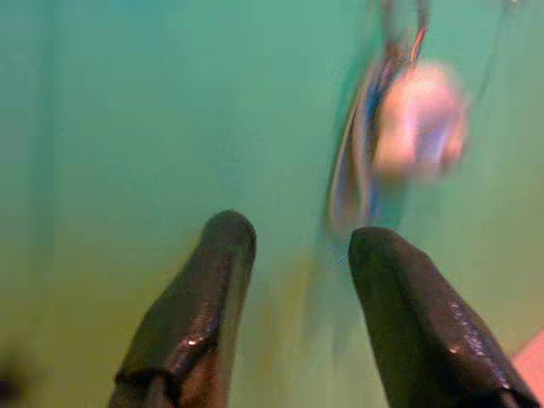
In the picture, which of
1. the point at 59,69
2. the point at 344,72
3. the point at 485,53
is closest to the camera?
the point at 59,69

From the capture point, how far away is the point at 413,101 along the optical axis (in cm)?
13.2

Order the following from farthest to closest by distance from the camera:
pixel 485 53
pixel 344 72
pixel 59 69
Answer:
pixel 485 53
pixel 344 72
pixel 59 69

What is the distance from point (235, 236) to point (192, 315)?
0.04 m

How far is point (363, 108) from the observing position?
0.414ft

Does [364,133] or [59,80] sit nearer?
[59,80]

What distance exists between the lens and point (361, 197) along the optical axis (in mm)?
135

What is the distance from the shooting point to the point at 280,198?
4.63 inches

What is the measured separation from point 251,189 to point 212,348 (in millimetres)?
59

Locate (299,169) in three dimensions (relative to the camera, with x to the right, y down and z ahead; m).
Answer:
(0.009, -0.012, 0.119)

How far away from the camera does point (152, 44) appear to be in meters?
0.09

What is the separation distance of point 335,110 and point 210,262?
0.07 m

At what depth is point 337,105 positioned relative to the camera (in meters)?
0.12

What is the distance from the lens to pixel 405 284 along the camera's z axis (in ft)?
0.23

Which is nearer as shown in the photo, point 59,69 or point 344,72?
point 59,69

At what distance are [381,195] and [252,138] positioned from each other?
0.06m

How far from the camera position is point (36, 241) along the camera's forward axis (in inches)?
3.13

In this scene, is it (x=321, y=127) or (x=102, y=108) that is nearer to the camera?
(x=102, y=108)

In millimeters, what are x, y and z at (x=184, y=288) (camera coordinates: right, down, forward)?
(-17, 16, 67)

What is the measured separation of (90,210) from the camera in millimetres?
85

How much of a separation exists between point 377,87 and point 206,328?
0.346 ft

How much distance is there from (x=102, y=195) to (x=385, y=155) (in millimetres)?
100

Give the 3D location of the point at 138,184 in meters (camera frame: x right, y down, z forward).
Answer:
(-0.035, -0.005, 0.090)
